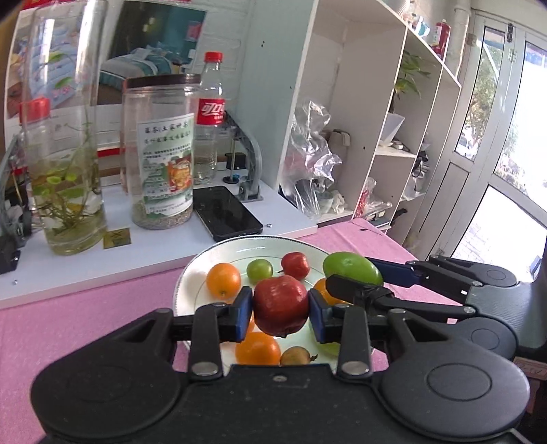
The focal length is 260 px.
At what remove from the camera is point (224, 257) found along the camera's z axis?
28.4 cm

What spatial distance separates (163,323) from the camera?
0.08 meters

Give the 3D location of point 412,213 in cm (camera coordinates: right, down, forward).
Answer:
(69.6, -10.9, 120.5)

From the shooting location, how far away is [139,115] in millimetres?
228

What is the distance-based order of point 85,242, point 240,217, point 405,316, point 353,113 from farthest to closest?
point 353,113 > point 240,217 > point 85,242 > point 405,316

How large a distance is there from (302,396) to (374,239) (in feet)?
1.34

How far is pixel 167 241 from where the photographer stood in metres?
0.30

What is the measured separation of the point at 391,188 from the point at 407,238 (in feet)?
1.83

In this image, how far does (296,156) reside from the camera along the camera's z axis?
18.76 inches

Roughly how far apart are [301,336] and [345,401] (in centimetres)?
19.4

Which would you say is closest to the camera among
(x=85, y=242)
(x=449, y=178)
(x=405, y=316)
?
(x=405, y=316)

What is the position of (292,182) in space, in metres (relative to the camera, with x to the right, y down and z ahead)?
(0.025, -0.100, 0.493)

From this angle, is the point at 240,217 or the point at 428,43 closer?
the point at 240,217

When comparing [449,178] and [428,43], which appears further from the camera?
[449,178]

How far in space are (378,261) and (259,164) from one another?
0.25 meters

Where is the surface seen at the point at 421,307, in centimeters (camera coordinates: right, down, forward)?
(8.0, 4.2, 12.5)

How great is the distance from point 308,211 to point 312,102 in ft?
0.80

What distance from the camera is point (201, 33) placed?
15.11 inches

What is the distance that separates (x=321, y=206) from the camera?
2.182 feet

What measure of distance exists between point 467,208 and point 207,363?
1.47m

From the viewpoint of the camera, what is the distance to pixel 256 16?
39.7 cm

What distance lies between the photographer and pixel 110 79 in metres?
0.33

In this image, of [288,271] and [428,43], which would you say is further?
[428,43]
